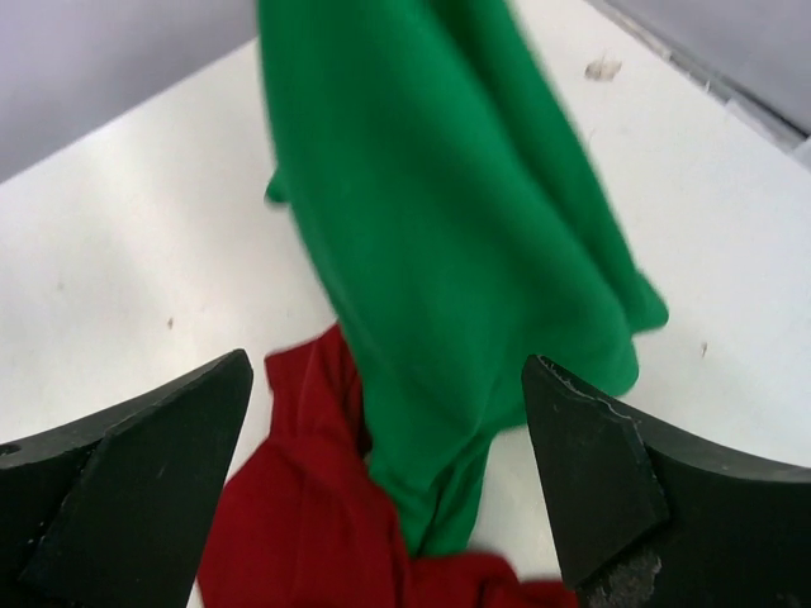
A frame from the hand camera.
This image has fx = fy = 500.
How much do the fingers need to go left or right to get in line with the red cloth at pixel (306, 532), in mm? About 56 mm left, I think.
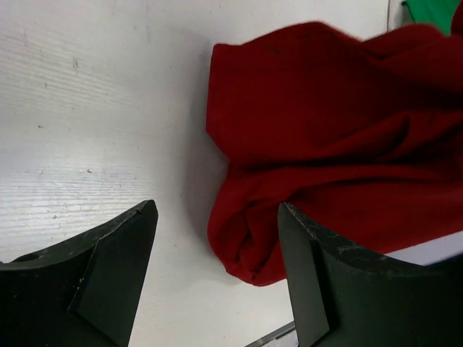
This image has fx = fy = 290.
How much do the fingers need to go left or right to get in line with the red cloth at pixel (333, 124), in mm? About 86 mm right, I think.
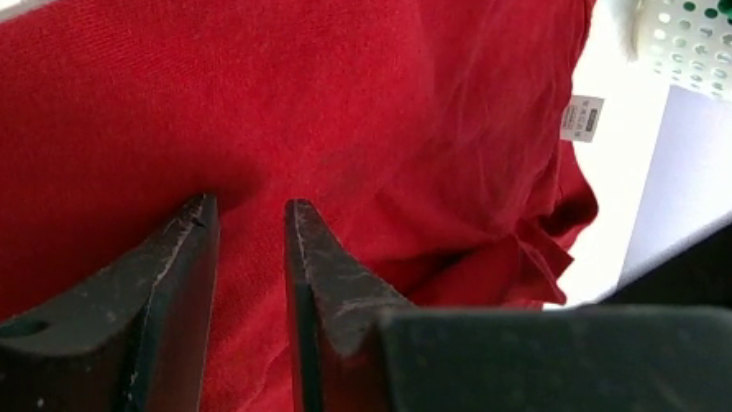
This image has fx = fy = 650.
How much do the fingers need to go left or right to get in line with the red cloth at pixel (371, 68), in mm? About 32 mm right, I think.
